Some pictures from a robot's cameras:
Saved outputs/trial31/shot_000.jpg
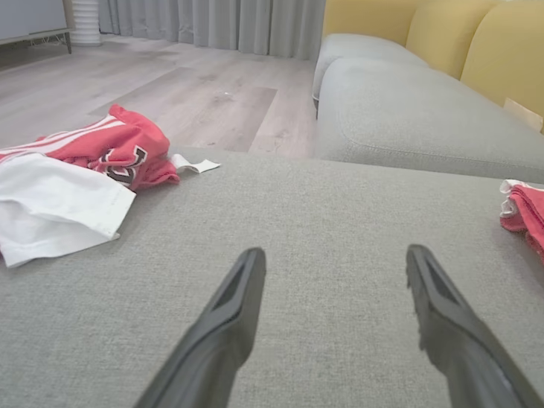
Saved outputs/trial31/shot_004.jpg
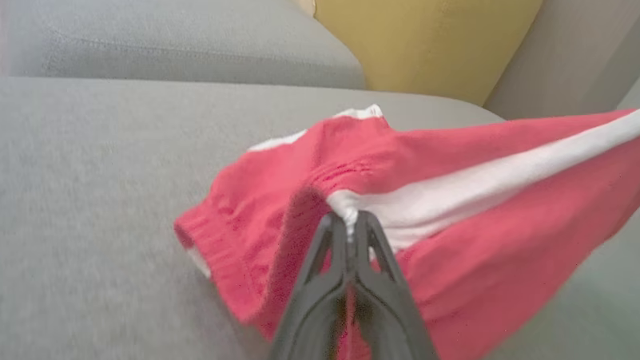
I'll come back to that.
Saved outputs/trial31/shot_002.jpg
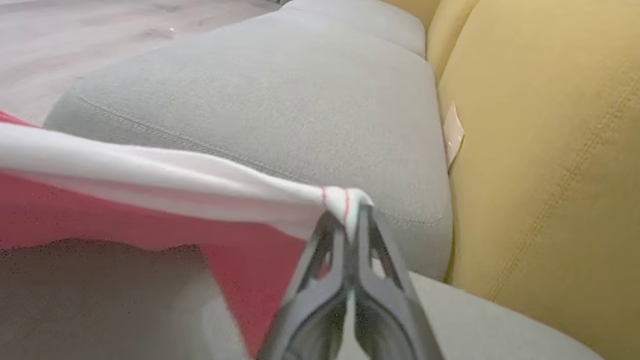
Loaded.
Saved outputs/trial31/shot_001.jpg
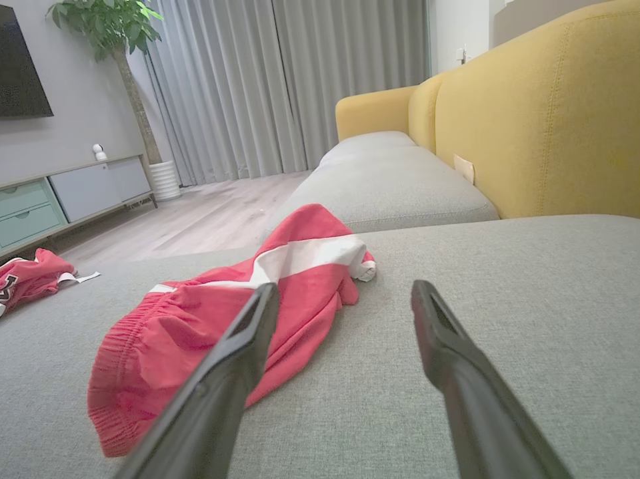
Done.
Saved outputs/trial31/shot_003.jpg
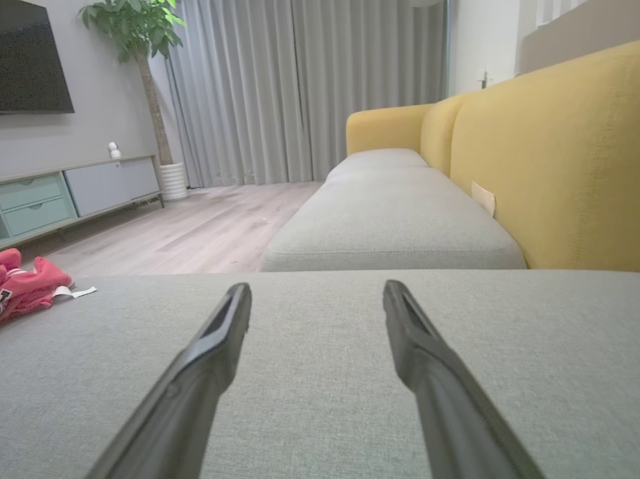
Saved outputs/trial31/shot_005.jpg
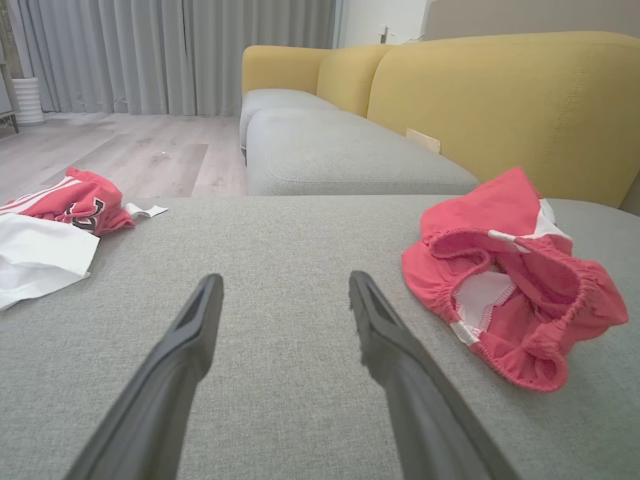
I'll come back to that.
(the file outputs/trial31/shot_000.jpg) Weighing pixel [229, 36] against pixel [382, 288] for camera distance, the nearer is pixel [382, 288].
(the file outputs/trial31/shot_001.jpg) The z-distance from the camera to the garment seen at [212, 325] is 0.230 m.
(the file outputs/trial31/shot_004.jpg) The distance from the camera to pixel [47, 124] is 0.280 m.
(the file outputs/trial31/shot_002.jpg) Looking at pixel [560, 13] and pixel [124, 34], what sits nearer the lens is pixel [560, 13].
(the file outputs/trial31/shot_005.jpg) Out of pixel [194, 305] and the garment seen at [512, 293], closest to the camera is pixel [194, 305].
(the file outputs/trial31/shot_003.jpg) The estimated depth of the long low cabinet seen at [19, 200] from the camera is 1.868 m.
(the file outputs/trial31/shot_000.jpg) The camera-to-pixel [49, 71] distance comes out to 2.375 m.
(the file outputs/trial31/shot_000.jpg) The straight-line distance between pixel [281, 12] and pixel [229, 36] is 0.561 m.
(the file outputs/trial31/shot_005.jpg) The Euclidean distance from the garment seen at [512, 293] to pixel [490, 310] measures 0.021 m.
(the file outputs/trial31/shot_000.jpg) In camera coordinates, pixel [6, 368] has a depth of 0.217 m.
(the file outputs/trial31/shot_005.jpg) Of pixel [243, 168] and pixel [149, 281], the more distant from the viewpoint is pixel [243, 168].
